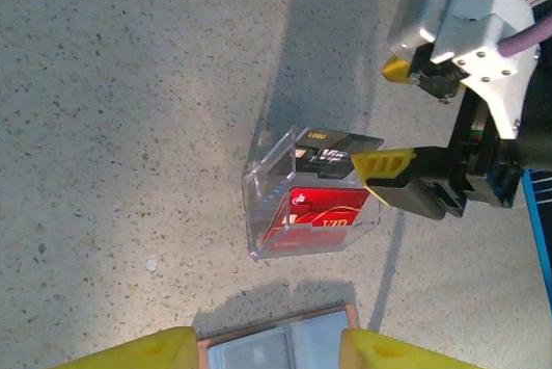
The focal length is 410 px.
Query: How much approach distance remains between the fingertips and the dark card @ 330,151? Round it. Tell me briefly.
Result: Approximately 22 cm.
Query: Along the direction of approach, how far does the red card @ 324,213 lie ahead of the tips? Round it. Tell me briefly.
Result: 21 cm forward.
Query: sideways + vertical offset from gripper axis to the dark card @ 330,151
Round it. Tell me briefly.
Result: Shift 5 cm right and 3 cm down.
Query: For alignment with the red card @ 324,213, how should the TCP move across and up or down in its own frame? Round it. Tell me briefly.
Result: Move 4 cm right and 8 cm down.
